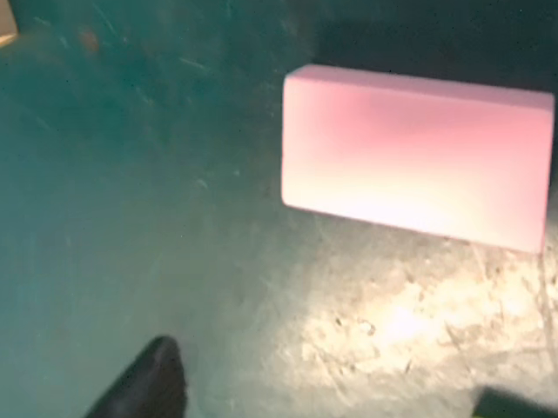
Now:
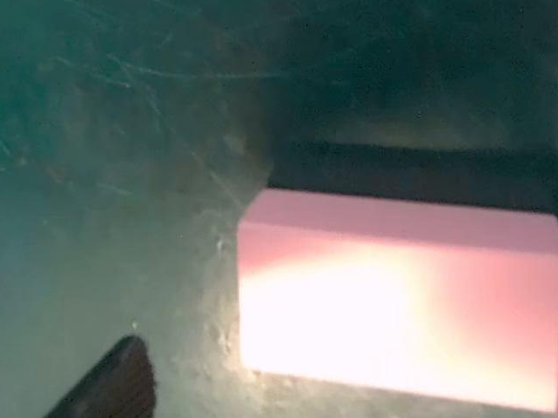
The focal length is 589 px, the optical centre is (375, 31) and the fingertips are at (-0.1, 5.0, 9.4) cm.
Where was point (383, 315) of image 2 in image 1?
[397, 161]
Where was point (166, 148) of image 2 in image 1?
[234, 29]
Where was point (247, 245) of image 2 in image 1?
[290, 97]
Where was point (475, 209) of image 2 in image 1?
[484, 86]
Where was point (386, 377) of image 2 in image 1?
[397, 217]
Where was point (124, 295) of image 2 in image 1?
[194, 155]
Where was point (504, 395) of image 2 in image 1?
[496, 238]
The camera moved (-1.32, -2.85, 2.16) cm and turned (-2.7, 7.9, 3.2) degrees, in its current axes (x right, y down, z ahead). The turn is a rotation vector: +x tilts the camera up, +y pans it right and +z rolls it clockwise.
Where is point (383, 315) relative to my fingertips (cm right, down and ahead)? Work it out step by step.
Match in image 1: (397, 161)
Lens distortion: small
With the camera's turn undone = (397, 161) rotated by (2.7, -7.9, -3.2) degrees = (322, 133)
Disparity in y = 133 − 315 = -182 px
Pixels from centre = 133 − 31 = 102 px
Depth = (focal length × move down − pixels from centre × move ahead) / disparity = (589 × (-2.85) − 102 × 2.16) / (-182) = (-1678.65 − 220.32) / (-182) = -1898.97 / (-182) = 10.4 cm
Right of the camera ≈ 0.1 cm
Down from the camera ≈ 4.7 cm
Offset = (right, down, depth) − fingertips = (0.1, 4.7, 10.4) − (-0.1, 5.0, 9.4) = (0.2, -0.3, 1.0) cm
Between the fingers? maybe
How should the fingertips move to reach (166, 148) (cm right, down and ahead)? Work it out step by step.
Match in image 1: (234, 29)
Lens distortion: small
With the camera's turn undone = (234, 29) rotated by (2.7, -7.9, -3.2) degrees = (144, 11)
Disparity in y = 11 − 148 = -137 px
Pixels from centre = 11 − 31 = -20 px
Depth = (focal length × move down − pixels from centre × move ahead) / disparity = (589 × (-2.85) − (-20) × 2.16) / (-137) = (-1678.65 − (-43.2)) / (-137) = -1635.45 / (-137) = 11.9 cm
Right of the camera ≈ -4.3 cm
Down from the camera ≈ 2.2 cm
Offset = (right, down, depth) − fingertips = (-4.3, 2.2, 11.9) − (-0.1, 5.0, 9.4) = (-4.2, -2.8, 2.5) cm
Between the fingers? no
